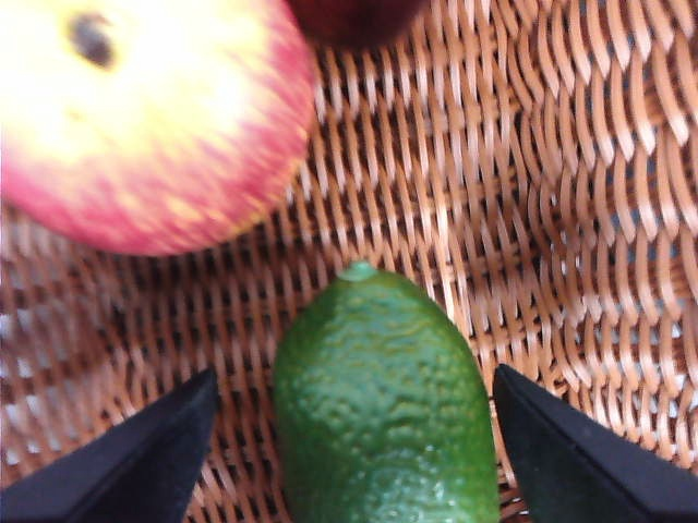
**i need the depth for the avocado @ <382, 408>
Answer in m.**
0.104

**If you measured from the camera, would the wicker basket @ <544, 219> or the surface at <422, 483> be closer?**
surface at <422, 483>

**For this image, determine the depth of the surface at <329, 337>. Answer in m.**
0.111

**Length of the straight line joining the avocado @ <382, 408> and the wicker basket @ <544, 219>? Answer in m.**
0.086

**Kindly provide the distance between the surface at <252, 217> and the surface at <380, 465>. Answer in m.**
0.059

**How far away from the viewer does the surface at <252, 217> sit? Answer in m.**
0.106

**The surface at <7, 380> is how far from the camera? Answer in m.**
0.125

